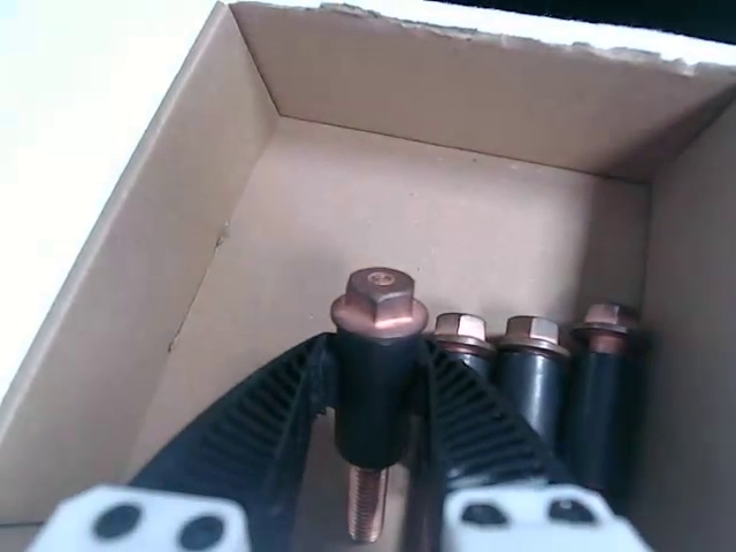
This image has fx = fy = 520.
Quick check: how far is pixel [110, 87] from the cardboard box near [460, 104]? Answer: 0.149 m
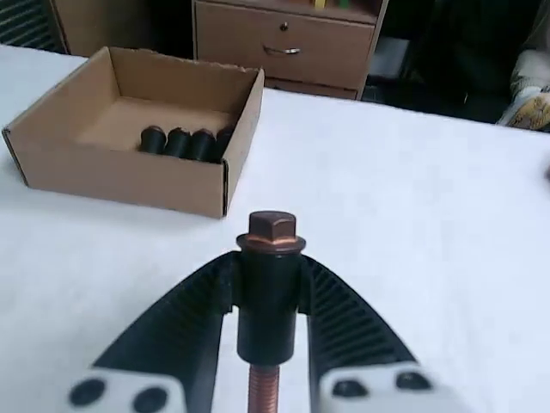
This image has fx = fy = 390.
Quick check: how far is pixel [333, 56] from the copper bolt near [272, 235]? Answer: 0.950 m
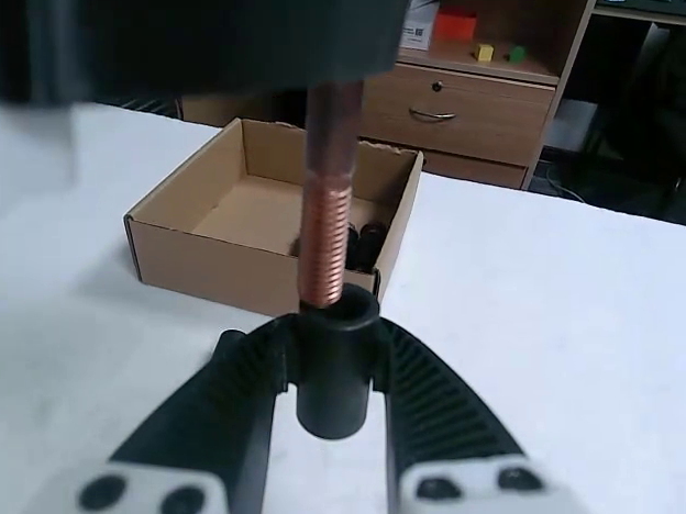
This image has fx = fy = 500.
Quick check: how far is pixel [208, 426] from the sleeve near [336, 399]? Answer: 0.044 m
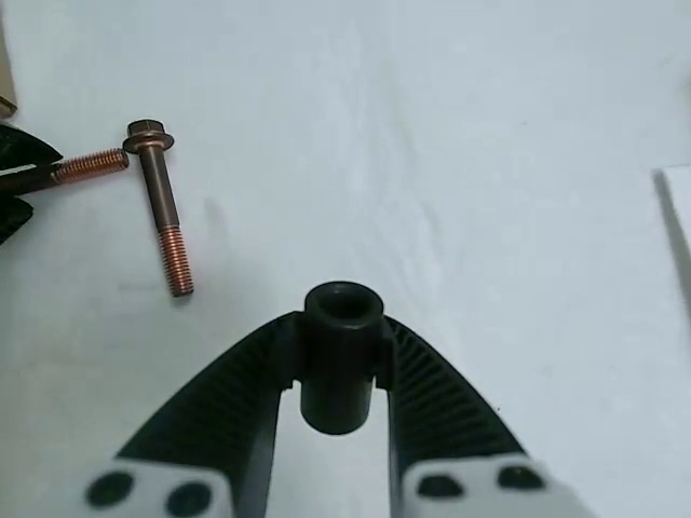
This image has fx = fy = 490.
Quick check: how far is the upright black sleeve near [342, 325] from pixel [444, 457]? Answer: 0.042 m
